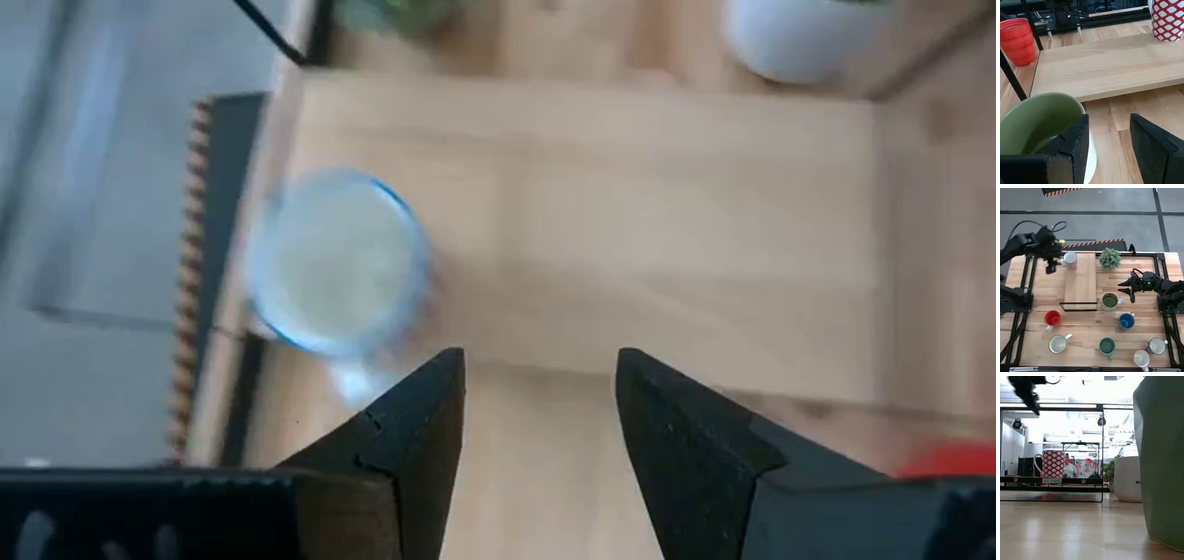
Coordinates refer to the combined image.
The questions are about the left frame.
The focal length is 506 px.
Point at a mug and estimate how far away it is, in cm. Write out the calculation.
Position in the image: (338, 280)
Edge pixels: (275, 204), (405, 334)
Size in pixels = sqrt((405 - 275)^2 + (334 - 204)^2) = 184 px
Actual size: about 8.8 cm
Distance from the camera = focal length * actual size / size in pixels = 506 * 8.8 / 184 = 24.2 cm
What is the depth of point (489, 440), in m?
0.357
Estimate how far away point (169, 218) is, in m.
1.360
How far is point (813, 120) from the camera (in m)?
0.328
